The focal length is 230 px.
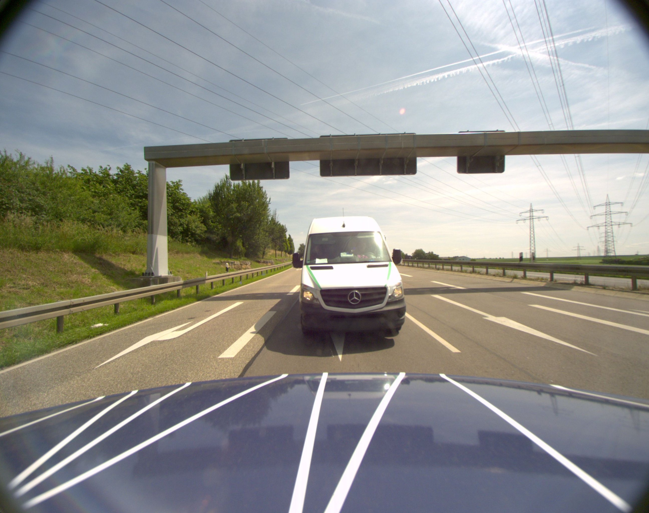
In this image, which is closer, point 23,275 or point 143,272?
point 23,275

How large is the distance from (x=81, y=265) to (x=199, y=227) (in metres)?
10.4

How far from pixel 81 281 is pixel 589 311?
1584cm

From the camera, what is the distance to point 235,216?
769 inches

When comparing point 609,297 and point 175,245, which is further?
point 175,245

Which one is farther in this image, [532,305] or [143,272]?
[143,272]

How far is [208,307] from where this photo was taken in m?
8.19

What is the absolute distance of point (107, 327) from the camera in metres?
5.72

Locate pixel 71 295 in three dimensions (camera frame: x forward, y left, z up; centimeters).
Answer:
(713, 796, -113)

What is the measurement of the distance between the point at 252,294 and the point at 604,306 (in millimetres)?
12222

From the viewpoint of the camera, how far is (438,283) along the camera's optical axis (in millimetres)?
12154

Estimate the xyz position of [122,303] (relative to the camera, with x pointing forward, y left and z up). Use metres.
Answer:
(6.27, 5.59, -1.23)

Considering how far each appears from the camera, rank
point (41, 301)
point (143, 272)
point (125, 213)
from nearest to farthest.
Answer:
point (41, 301) < point (143, 272) < point (125, 213)

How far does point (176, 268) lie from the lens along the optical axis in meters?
13.3

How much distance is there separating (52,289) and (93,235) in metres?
4.29

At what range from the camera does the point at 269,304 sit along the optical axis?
8.30 m

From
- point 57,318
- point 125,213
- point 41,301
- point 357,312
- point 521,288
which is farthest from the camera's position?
point 125,213

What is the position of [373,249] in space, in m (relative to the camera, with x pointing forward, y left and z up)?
(5.76, -1.22, 0.24)

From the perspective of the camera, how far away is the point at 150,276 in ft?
32.8

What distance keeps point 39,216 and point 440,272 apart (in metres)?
22.4

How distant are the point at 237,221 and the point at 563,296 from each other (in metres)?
21.8

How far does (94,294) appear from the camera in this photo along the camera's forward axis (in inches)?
305

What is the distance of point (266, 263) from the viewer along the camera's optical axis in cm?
3138
